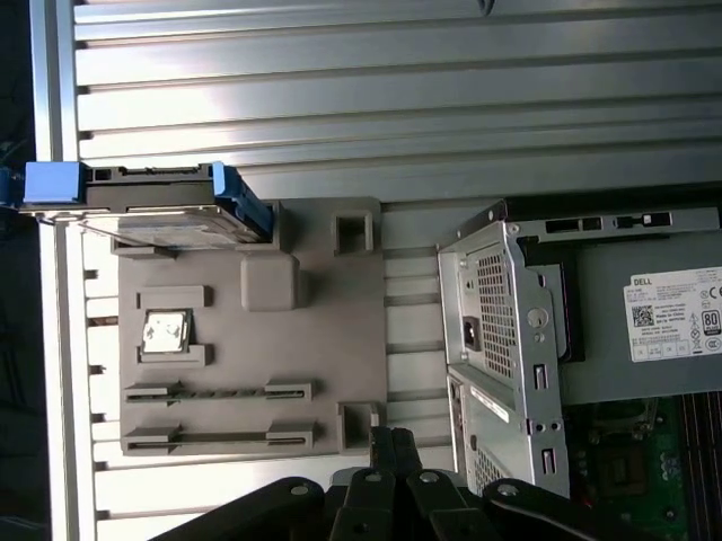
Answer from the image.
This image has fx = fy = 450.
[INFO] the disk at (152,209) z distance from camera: 22.1 centimeters
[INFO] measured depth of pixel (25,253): 118.7 centimeters
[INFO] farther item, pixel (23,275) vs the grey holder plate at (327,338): pixel (23,275)
